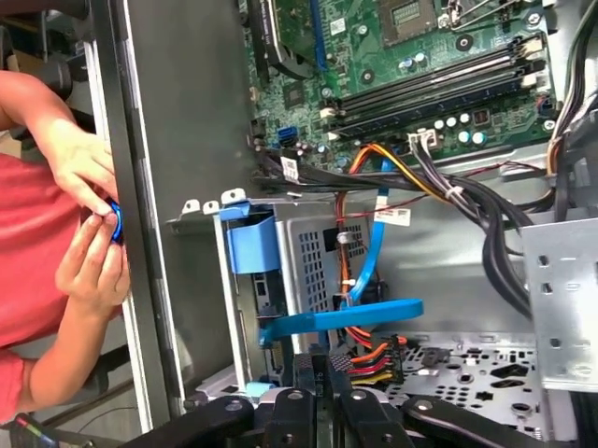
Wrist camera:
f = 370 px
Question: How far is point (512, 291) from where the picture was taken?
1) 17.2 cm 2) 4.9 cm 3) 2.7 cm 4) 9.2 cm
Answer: 1) 17.2 cm

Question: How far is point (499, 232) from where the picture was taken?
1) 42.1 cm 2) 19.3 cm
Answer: 2) 19.3 cm

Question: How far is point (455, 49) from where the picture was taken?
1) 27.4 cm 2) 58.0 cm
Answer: 1) 27.4 cm

